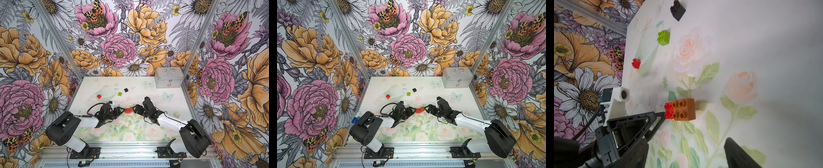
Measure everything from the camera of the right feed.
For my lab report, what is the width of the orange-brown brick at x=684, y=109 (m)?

Maybe 0.04 meters.

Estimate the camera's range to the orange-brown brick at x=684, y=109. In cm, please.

It's roughly 18 centimeters from the lens.

